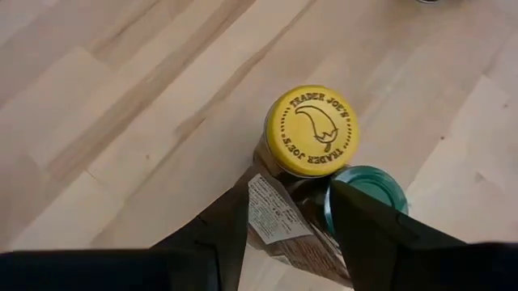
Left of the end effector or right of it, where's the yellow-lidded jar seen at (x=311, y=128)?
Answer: right
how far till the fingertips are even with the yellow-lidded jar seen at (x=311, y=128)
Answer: 1.4 inches
